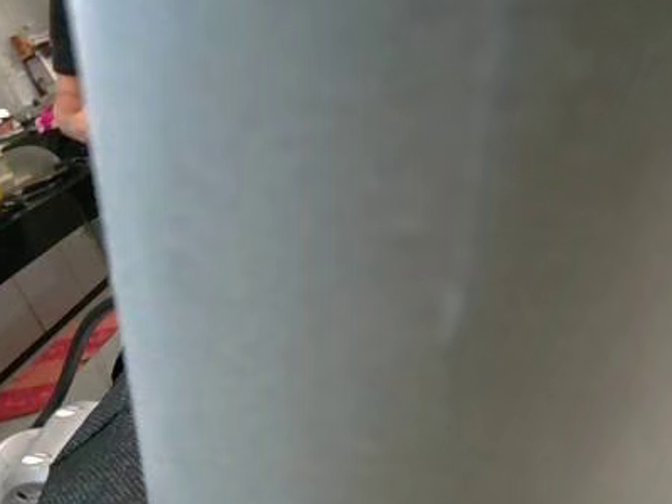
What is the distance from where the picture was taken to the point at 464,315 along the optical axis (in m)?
0.052

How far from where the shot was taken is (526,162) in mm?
48

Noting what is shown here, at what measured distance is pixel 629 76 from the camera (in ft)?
0.153

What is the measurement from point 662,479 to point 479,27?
0.040m

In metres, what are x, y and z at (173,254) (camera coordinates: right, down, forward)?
(-0.013, 0.000, 0.054)

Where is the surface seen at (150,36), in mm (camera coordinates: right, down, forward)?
(-14, -16, 49)

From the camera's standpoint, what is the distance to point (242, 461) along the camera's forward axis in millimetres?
59

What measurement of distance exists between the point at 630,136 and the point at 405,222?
0.053ft

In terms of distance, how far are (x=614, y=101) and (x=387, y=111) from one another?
0.050 ft

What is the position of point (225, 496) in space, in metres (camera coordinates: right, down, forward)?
(-0.010, 0.022, 0.060)

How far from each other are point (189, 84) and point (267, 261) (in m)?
0.014

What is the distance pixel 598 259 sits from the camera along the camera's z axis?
5.0 centimetres

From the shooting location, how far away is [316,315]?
53mm

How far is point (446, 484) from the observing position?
5.7cm

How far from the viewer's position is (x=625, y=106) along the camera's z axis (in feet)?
0.154

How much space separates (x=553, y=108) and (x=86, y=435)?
5.9cm

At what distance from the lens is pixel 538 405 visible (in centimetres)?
5.4

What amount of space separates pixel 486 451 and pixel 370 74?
0.031 meters
